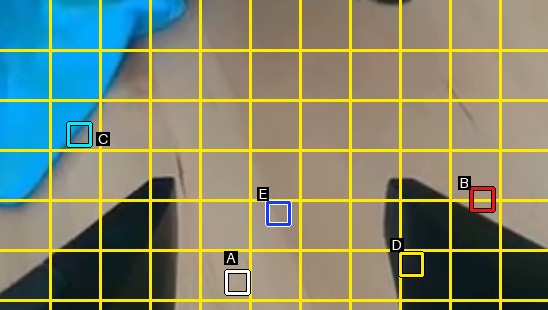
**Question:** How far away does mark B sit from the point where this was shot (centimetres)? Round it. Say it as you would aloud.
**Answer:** Thirty-two centimetres

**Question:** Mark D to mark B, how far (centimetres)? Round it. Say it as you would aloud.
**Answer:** Twenty-three centimetres

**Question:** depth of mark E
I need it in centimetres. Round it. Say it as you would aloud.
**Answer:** Thirty-seven centimetres

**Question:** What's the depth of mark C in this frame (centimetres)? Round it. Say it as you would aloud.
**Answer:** Forty-seven centimetres

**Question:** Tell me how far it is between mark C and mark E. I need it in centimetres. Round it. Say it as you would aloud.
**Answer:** Eighteen centimetres

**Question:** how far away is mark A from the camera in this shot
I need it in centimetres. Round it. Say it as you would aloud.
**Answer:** Thirty-seven centimetres

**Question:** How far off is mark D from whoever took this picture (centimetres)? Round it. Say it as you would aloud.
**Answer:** Ten centimetres

